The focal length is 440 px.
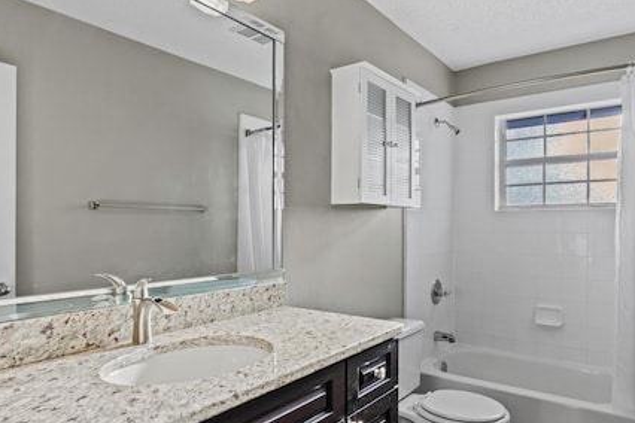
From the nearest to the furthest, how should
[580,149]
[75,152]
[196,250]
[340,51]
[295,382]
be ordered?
[295,382] → [75,152] → [196,250] → [340,51] → [580,149]

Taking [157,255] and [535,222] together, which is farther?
[535,222]

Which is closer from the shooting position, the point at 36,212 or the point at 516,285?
the point at 36,212

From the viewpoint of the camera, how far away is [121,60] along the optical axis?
1.35 metres

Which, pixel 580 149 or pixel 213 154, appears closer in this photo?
pixel 213 154

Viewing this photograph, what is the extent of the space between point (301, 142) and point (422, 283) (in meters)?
1.44

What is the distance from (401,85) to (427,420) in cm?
163

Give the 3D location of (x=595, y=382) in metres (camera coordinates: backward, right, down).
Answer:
(-2.65, 1.76, 1.08)

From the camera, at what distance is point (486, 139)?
129 inches

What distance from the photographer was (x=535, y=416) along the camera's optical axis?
2260 mm

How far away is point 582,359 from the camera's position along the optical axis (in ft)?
9.13

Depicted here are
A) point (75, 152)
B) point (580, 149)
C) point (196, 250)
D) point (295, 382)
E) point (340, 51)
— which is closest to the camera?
point (295, 382)

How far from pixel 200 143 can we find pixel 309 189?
589 millimetres

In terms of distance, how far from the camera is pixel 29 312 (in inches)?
44.5

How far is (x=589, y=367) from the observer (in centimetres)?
273

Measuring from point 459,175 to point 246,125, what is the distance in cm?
218

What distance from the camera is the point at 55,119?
1191 millimetres

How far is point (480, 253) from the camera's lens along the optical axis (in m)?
3.25

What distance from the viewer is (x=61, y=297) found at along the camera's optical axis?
3.95 feet

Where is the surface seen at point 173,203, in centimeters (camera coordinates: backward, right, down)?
(-148, -46, -3)

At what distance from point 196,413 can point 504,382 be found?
2790mm

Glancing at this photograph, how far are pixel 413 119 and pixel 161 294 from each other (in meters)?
1.57

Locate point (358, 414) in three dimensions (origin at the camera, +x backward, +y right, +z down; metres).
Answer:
(-1.22, 0.12, 0.57)
